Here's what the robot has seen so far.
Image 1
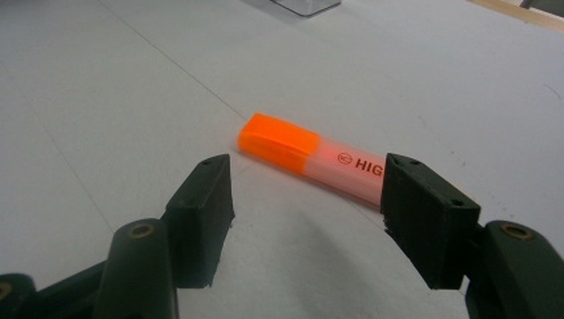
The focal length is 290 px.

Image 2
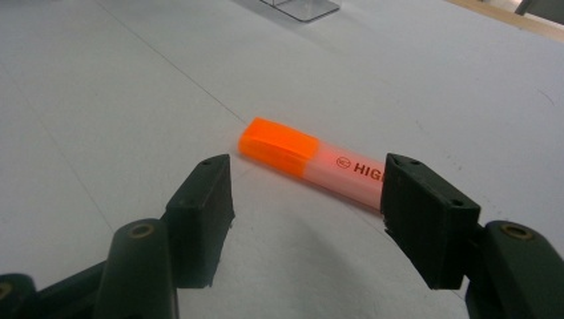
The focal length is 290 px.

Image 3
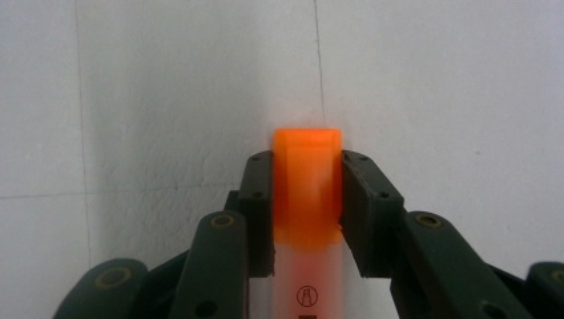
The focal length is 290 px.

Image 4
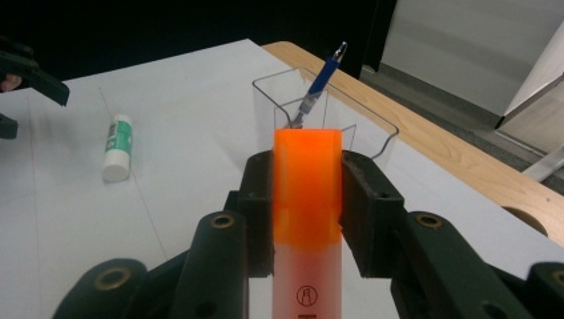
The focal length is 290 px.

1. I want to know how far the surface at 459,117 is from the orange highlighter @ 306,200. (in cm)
~172.7 centimetres.
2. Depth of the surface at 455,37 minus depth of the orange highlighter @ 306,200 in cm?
~133.5 centimetres.
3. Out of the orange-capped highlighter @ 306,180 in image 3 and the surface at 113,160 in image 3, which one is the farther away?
The surface at 113,160 in image 3.
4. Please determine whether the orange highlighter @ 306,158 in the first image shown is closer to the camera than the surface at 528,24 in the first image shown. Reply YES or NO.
YES.
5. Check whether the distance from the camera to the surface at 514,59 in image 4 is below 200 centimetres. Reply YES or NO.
YES.
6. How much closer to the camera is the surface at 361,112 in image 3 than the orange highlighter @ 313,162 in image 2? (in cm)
3.7 centimetres.
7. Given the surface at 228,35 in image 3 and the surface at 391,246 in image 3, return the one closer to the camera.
The surface at 391,246 in image 3.
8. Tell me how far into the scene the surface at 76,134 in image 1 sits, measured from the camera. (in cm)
~16.6 centimetres.
